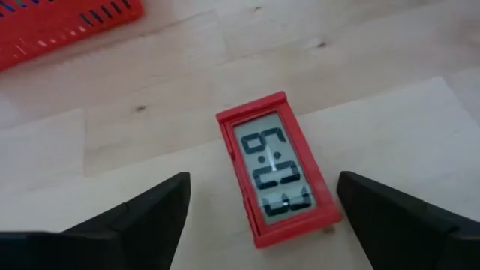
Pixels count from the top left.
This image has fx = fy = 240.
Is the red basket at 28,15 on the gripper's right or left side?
left
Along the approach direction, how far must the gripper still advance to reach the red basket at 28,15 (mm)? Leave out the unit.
60
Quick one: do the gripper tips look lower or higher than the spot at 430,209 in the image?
higher
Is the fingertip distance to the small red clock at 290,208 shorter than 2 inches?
yes
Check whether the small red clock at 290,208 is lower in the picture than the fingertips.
yes
